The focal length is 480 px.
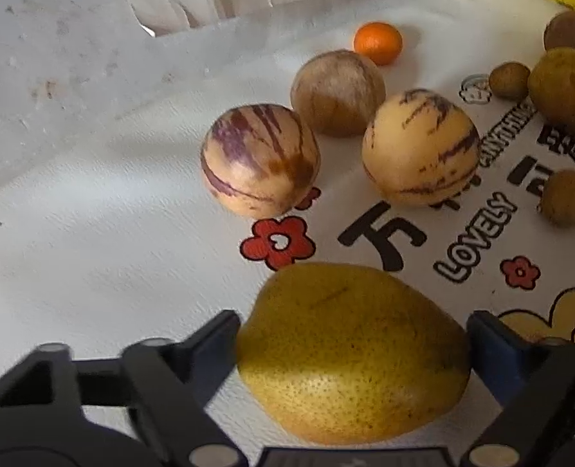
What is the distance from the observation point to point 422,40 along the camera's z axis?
1.127 feet

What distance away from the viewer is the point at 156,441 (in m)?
0.071

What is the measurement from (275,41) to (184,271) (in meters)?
0.197

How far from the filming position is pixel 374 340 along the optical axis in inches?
4.29

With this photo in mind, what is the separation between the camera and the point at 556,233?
8.05 inches

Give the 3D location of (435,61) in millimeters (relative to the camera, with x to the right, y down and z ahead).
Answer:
(105, -125, 319)

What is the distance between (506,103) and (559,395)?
25.8cm

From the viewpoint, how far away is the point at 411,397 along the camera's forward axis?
0.109m

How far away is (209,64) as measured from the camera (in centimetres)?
29.4

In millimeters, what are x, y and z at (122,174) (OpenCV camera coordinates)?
(-85, -29, 233)

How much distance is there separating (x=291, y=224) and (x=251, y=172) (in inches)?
1.51

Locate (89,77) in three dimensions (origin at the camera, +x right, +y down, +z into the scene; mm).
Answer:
(-115, -86, 245)

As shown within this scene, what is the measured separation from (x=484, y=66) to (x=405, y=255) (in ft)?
0.660

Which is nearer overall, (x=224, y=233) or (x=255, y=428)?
(x=255, y=428)

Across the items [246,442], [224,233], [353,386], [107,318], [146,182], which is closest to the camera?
[353,386]

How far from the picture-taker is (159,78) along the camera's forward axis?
0.914 ft

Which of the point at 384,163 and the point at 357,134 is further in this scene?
the point at 357,134

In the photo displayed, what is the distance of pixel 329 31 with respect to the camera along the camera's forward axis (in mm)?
341

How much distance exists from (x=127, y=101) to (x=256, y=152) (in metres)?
0.132

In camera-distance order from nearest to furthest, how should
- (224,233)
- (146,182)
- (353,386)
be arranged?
(353,386), (224,233), (146,182)

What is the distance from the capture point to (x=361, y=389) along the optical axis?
0.353 feet

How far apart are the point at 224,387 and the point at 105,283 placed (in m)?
0.069

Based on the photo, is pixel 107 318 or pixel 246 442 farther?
pixel 107 318
